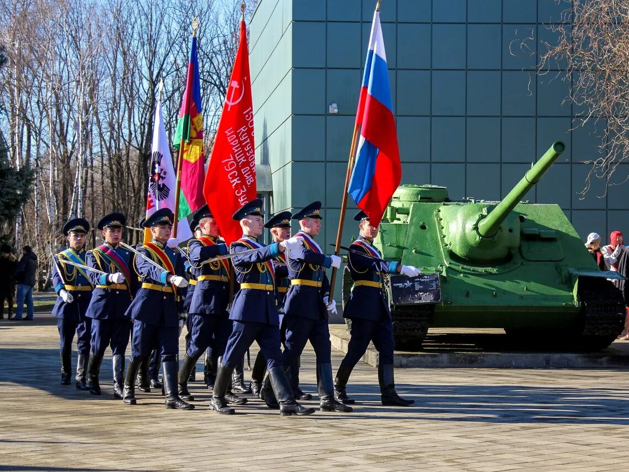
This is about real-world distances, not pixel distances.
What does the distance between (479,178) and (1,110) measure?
1214cm

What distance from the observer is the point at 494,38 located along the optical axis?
86.3 ft

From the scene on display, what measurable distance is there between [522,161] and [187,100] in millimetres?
15770

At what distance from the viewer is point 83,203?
4779 cm

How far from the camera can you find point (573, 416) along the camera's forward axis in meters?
8.81

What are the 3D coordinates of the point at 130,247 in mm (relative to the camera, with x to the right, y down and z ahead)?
(-1770, 112, 9913)

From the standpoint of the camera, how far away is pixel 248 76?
11.9m

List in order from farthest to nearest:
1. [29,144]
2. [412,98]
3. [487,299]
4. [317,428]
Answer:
[29,144], [412,98], [487,299], [317,428]

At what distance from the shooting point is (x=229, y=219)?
35.9 feet

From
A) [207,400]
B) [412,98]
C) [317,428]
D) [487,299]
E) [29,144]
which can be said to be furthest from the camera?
[29,144]

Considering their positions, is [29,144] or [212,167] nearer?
[212,167]

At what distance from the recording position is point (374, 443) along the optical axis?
7.49 m

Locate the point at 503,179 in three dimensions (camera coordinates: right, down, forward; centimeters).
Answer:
(487, -145, 2663)

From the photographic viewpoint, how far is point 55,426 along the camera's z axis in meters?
8.29

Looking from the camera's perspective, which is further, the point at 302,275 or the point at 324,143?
the point at 324,143

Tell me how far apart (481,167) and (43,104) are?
23601mm

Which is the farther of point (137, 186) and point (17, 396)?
point (137, 186)

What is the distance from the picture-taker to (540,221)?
46.4 ft

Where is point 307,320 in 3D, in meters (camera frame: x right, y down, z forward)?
(-0.06, 0.76, 9.28)

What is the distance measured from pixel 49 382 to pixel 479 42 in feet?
58.2

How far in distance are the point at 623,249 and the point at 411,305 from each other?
6.43 metres

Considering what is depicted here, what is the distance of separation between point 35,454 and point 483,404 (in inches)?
170

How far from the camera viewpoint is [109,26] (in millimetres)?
45923
